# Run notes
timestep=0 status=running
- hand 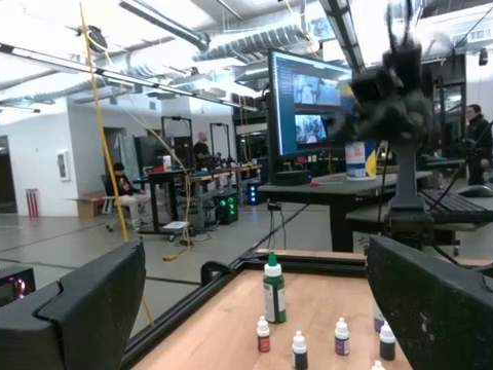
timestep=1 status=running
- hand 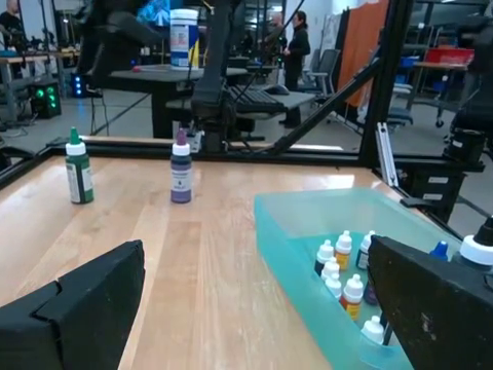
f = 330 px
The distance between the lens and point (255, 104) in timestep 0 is 5.46 meters.
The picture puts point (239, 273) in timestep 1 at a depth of 0.39 meters.
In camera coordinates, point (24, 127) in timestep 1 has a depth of 3.39 meters.
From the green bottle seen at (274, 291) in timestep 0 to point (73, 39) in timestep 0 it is 4.90 meters.
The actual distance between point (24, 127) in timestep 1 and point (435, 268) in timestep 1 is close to 4.15 meters.
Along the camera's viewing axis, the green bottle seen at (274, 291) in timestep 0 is 0.55 meters out.
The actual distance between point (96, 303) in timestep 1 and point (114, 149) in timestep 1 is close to 0.74 meters.
